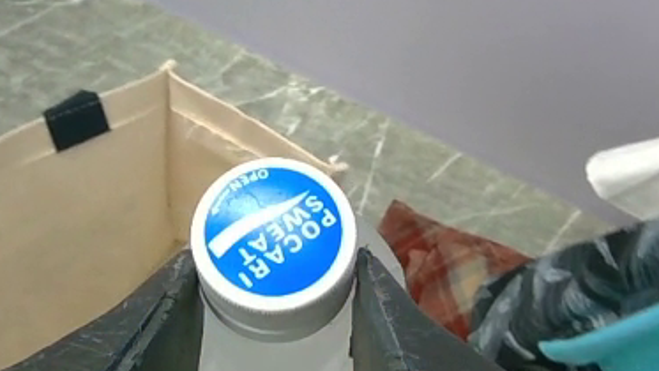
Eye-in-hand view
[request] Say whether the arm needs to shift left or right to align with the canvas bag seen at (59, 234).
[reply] Left
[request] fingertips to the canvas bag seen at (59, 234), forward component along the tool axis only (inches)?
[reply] Roughly 8.3 inches
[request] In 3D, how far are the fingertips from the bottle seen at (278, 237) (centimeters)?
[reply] Roughly 2.2 centimeters
